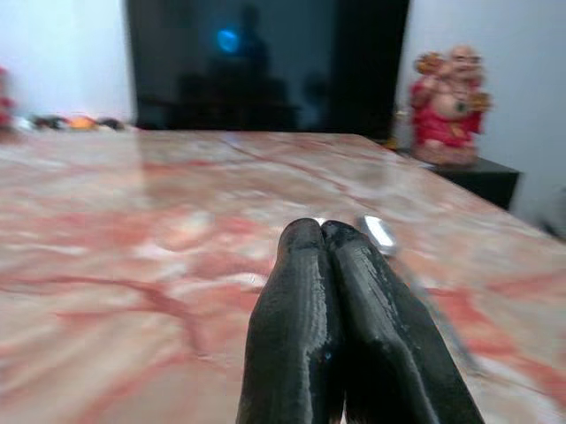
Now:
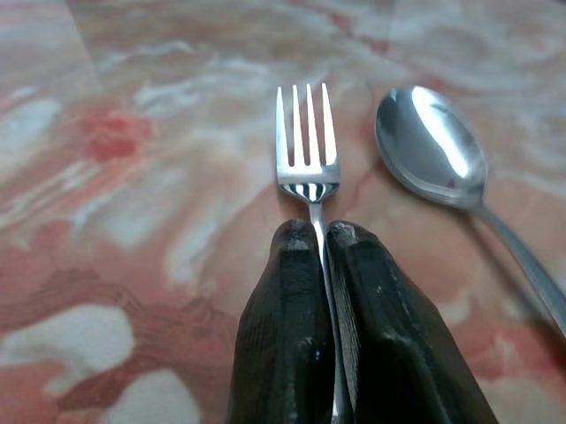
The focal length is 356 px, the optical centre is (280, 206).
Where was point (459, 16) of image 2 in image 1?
[404, 190]
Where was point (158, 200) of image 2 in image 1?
[265, 246]
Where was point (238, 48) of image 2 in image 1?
[289, 196]
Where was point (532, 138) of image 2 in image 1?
[422, 239]
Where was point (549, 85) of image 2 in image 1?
[439, 222]
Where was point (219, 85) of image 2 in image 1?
[282, 210]
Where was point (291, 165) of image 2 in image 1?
hidden
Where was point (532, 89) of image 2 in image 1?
[430, 223]
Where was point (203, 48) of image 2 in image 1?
[271, 195]
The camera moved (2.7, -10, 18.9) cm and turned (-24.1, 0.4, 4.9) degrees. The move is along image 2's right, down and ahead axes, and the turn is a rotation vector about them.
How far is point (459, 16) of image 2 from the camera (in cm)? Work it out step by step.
In image 1: (404, 190)
Lens distortion: small
Corrected for the turn = (404, 190) rotated by (24.1, -0.4, -4.9) degrees = (407, 15)
Disparity in x = 407 − 459 = -52 px
Pixels from centre = 407 − 280 = 127 px
Depth = (focal length × move right − pixels from centre × move ahead) / disparity = (356 × 2.7 − 127 × 18.9) / (-52) = (961.2 − 2400.3) / (-52) = -1439.1 / (-52) = 27.7 cm
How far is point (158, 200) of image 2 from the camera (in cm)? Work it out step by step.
In image 1: (265, 246)
Lens distortion: small
Corrected for the turn = (265, 246) rotated by (24.1, -0.4, -4.9) degrees = (259, 94)
Disparity in y = 94 − 200 = -106 px
Pixels from centre = 94 − 206 = -112 px
Depth = (focal length × move down − pixels from centre × move ahead) / disparity = (356 × (-10) − (-112) × 18.9) / (-106) = (-3560 − (-2116.8)) / (-106) = -1443.2 / (-106) = 13.6 cm
